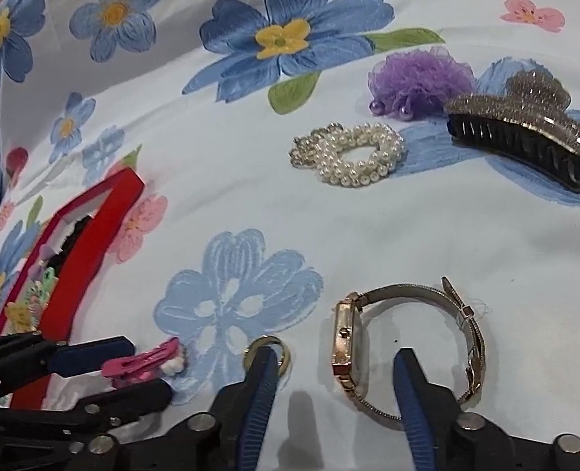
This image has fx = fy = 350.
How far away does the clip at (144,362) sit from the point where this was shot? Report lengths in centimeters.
17.8

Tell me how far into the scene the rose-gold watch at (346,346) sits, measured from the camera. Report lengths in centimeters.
12.3

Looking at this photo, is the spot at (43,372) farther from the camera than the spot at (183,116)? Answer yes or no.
No.

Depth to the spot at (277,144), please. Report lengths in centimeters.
26.7

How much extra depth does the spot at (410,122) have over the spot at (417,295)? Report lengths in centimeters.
8.1

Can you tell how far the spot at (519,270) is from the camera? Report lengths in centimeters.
12.6

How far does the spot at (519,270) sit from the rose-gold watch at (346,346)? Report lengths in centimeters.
8.2

